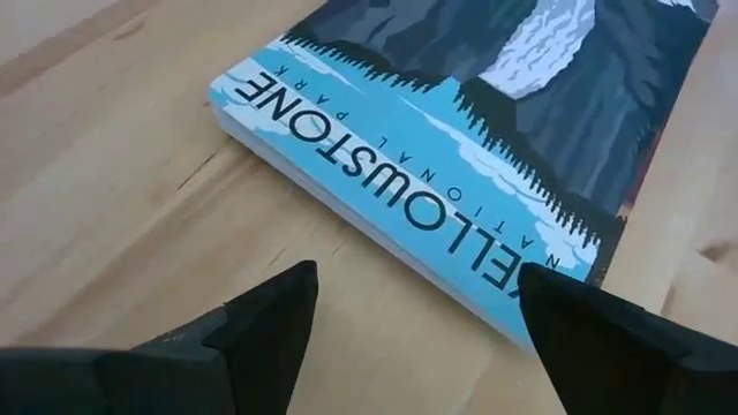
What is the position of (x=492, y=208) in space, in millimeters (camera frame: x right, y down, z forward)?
(45, -1, 140)

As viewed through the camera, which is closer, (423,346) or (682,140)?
(423,346)

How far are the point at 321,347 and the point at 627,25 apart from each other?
8.81 inches

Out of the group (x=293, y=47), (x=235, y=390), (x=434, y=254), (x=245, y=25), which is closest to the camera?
(x=235, y=390)

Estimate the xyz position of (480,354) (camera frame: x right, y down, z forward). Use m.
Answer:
(0.040, 0.053, 0.138)

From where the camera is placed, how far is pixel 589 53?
185 mm

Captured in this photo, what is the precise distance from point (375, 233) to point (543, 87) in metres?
0.107

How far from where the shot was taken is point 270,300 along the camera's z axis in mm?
76

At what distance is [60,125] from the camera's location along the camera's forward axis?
16.1 centimetres

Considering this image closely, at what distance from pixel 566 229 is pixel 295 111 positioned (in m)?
0.113

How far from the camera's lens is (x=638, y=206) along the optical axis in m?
0.169

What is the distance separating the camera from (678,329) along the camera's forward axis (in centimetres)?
6.3

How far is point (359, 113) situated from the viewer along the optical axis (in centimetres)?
14.9

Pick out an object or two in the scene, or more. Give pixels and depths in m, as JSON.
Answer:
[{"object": "Yellowstone book", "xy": [484, 150], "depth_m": 0.151}]

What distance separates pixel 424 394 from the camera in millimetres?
131

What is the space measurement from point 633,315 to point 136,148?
18.1 cm

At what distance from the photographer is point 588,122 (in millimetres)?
165

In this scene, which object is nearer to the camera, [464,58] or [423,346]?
[423,346]
